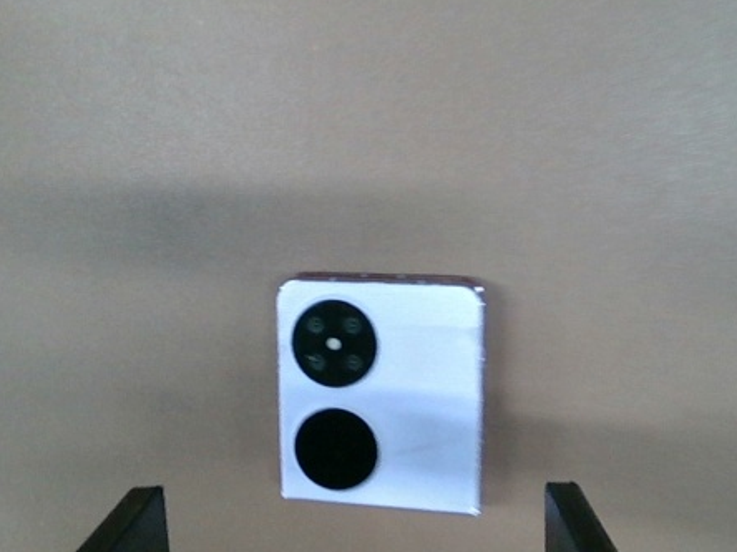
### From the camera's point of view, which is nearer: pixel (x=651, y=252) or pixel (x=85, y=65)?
Pixel (x=651, y=252)

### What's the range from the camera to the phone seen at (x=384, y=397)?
0.227 meters

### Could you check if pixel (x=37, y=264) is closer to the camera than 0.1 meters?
No

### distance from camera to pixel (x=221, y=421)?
0.263 meters

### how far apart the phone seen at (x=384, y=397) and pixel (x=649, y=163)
0.122 meters

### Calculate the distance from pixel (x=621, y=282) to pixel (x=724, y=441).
0.068 meters

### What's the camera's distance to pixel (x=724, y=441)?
0.221 meters

